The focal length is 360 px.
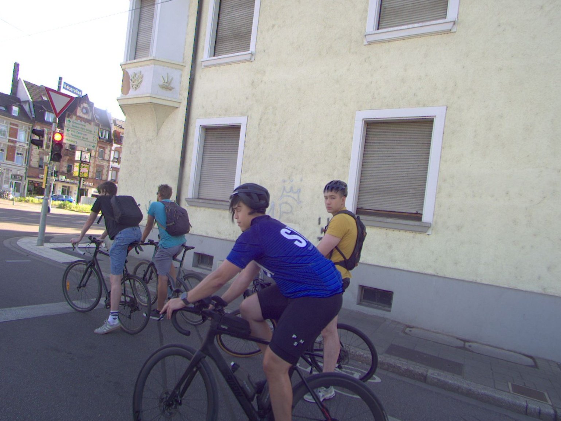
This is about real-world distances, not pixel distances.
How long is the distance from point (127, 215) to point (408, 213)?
4775 millimetres

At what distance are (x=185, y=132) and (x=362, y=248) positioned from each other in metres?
6.72

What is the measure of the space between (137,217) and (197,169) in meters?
4.68

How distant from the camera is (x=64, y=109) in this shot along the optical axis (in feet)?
32.6

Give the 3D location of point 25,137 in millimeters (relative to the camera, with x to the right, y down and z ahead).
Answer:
(-38318, -10539, 52067)

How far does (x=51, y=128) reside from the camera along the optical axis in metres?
55.1

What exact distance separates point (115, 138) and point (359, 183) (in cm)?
6837

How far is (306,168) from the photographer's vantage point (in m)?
7.39

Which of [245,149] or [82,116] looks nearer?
[245,149]

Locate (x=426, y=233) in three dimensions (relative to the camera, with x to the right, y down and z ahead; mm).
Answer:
(2457, 372, 6221)

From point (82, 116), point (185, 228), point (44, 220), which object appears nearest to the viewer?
point (185, 228)

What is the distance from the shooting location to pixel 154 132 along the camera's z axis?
952cm

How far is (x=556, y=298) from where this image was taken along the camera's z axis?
5363 millimetres

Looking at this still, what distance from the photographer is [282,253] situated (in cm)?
206

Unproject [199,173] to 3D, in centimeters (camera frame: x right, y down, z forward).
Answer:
(-202, -89, 883)

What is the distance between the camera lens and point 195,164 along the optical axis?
8781 millimetres

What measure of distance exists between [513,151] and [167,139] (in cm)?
749

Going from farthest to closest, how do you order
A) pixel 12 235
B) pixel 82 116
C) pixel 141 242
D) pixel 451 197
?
pixel 82 116
pixel 12 235
pixel 451 197
pixel 141 242

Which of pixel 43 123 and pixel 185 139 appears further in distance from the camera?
pixel 43 123

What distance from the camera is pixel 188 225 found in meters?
4.94

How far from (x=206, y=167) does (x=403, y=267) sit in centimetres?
505

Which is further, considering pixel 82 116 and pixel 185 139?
pixel 82 116

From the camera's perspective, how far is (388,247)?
655 cm
